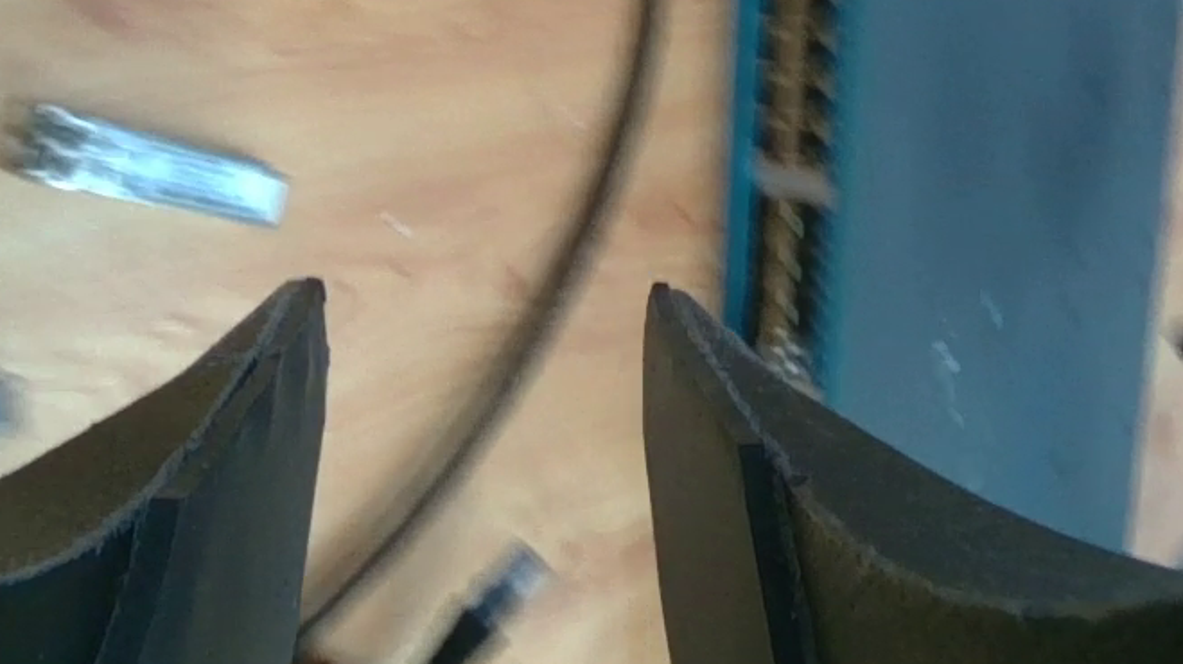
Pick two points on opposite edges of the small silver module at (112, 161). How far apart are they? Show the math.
Real size ≈ 6.3 cm
Edge pixels: (8, 134), (284, 207)
Size in pixels = √((284 - 8)² + (207 - 134)²) = 285 px
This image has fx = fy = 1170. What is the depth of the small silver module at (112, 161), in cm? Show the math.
Depth = focal length × real size / size in pixels = 1170 × 6.3 / 285 = 25.9 cm
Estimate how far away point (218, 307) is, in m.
0.260
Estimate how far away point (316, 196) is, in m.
0.274
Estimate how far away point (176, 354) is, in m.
0.254
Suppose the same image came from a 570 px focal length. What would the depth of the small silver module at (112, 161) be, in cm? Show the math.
Depth = focal length × real size / size in pixels = 570 × 6.3 / 285 = 12.6 cm
